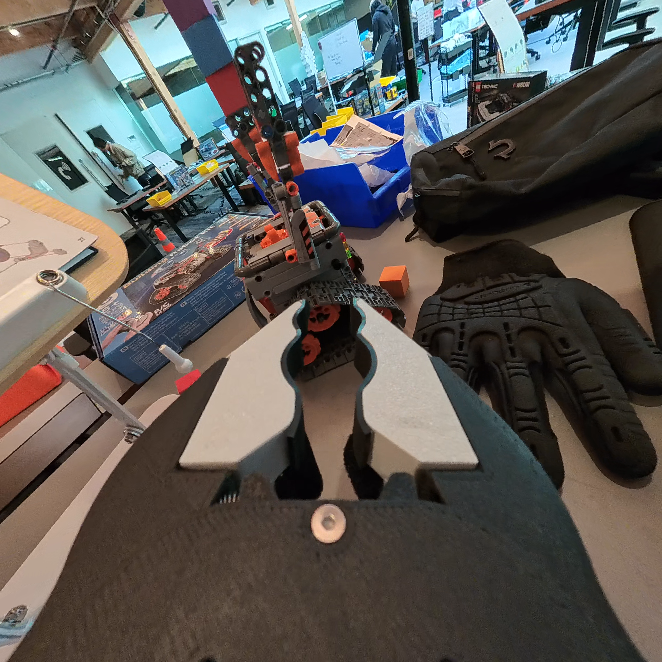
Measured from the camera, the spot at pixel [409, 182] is 43.9cm away.
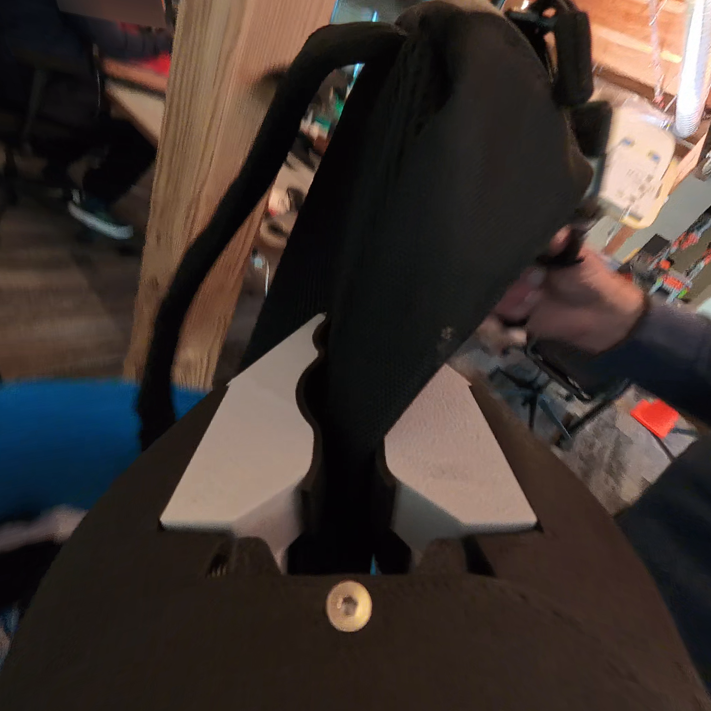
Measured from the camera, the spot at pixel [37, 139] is 160.4cm away.
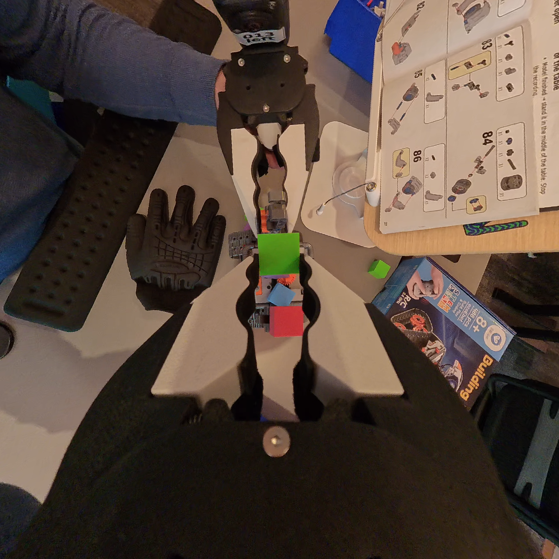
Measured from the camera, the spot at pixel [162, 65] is 27.3cm away.
